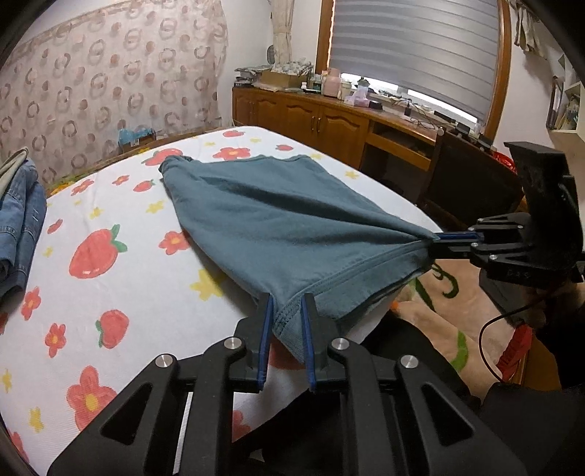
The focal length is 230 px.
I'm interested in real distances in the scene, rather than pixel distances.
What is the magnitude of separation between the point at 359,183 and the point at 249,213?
19.1 cm

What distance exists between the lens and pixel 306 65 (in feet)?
4.934

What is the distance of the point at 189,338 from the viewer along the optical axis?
142 millimetres

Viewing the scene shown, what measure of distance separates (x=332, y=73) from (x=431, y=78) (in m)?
0.766

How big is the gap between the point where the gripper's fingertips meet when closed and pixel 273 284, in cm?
2.2

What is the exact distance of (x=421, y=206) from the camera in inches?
35.88

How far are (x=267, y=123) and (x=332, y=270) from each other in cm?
191.3

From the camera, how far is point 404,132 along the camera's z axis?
1014 millimetres

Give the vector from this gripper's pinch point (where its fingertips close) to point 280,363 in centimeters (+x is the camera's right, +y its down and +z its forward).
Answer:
(-0.4, 4.2, 0.6)

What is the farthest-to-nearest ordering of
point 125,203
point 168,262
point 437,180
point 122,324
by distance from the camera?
point 437,180 > point 125,203 > point 168,262 > point 122,324

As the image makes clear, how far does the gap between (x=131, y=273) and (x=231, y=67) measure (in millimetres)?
2339

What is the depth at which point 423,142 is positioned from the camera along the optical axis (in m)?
0.994

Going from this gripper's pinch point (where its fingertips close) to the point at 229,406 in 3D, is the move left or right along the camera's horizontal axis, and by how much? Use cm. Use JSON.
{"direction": "left", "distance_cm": 1.7}

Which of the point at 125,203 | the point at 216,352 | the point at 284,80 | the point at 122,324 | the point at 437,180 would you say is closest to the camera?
the point at 216,352

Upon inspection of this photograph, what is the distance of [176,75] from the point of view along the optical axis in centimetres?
138.3

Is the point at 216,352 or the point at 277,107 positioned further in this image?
the point at 277,107

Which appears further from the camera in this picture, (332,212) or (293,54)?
(293,54)

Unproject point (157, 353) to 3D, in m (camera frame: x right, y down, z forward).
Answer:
(-0.092, 0.075, 0.129)

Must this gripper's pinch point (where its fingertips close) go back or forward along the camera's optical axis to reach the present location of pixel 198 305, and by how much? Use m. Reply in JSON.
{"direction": "forward", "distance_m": 0.032}

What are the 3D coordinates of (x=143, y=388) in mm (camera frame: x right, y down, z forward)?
(-45, 45, 51)

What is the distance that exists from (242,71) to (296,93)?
2.391ft

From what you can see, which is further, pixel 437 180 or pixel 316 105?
pixel 316 105

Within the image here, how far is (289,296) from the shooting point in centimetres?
13.9

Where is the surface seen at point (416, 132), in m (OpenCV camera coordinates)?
(0.700, -0.616, 0.968)

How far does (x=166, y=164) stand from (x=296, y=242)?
237 millimetres

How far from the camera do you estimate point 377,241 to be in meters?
0.183

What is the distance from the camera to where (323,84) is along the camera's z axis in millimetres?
1452
